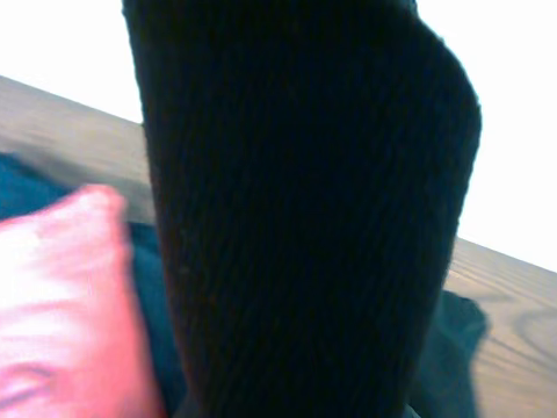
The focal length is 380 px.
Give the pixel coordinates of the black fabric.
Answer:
(304, 209)

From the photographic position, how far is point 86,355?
226 mm

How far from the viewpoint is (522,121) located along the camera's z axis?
1.090 feet

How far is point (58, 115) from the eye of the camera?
426 millimetres

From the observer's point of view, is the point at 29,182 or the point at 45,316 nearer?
the point at 45,316

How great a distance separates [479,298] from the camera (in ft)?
1.475

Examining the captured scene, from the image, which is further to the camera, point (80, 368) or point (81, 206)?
point (81, 206)

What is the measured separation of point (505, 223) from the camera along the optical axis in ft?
1.481

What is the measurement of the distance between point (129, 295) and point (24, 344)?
5.9cm

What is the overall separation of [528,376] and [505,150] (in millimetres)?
267

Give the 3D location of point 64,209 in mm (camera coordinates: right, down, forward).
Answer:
(-144, 0, 267)

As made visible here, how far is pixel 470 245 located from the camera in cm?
49.2

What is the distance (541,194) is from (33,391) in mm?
479

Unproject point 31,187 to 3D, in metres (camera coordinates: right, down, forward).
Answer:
(-0.178, -0.016, 0.289)

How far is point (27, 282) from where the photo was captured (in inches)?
9.53

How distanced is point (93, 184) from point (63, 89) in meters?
0.124

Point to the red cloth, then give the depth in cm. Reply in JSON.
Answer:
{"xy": [24, 314], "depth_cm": 23.2}

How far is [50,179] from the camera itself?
38.5 centimetres

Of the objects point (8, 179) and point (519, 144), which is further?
point (519, 144)
